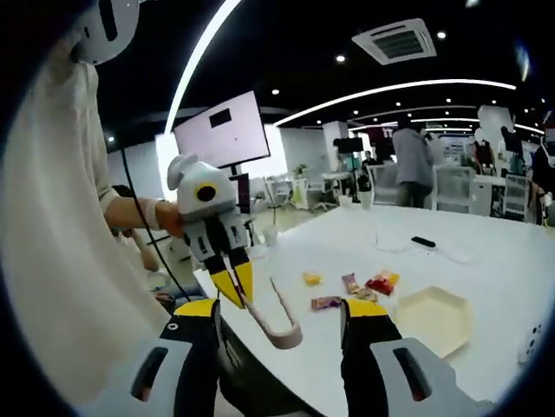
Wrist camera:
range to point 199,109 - 323.5 cm.
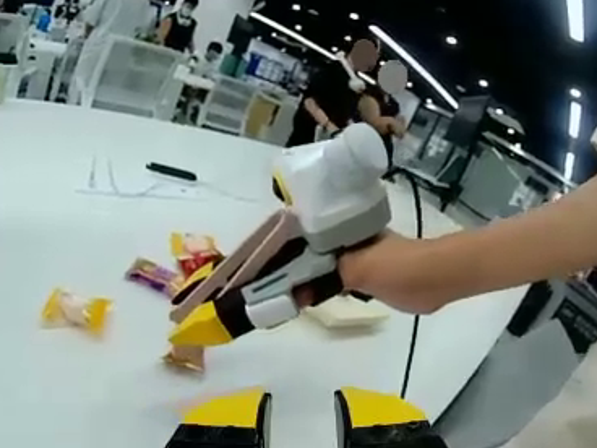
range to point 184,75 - 299.4 cm.
